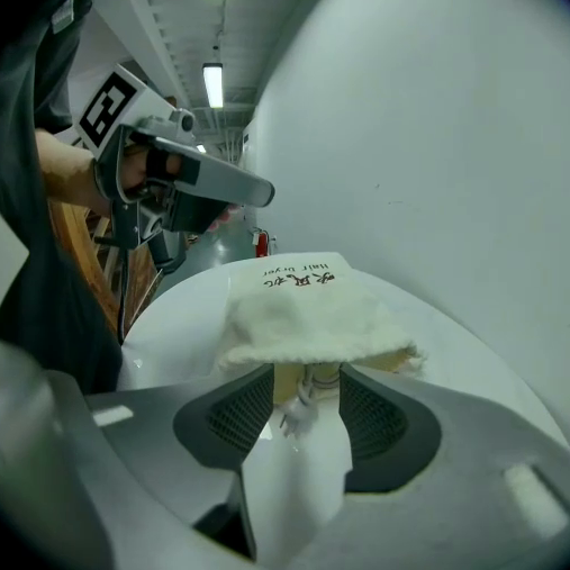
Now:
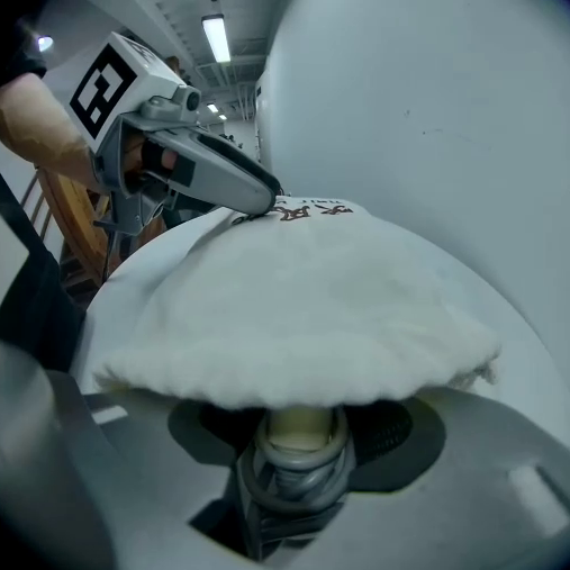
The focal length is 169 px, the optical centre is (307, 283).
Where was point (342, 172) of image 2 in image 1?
[325, 226]
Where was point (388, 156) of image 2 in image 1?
[362, 218]
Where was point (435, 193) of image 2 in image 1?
[398, 249]
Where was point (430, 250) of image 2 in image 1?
[395, 292]
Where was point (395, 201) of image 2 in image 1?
[369, 254]
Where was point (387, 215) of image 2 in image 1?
[363, 264]
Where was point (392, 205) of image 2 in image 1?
[367, 256]
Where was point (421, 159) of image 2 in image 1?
[387, 223]
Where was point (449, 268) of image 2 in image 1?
[409, 304]
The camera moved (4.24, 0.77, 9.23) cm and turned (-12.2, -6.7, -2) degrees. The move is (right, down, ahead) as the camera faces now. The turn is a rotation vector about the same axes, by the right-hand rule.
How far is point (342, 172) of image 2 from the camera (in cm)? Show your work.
In image 1: (325, 226)
Lens distortion: too large to triangulate
Estimated depth ~ 52.8 cm
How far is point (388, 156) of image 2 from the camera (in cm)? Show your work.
In image 1: (362, 218)
Lens distortion: too large to triangulate
Estimated depth ~ 31.8 cm
